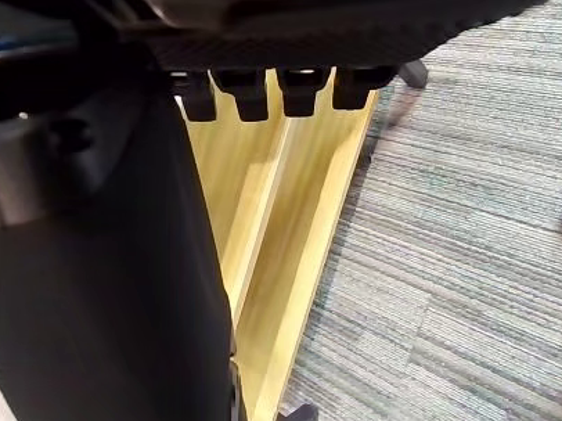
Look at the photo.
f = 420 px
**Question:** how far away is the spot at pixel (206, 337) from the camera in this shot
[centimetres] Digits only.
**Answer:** 6.4

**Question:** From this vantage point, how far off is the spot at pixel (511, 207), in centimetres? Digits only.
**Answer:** 55.3

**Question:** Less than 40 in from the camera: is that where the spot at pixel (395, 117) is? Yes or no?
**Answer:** Yes.

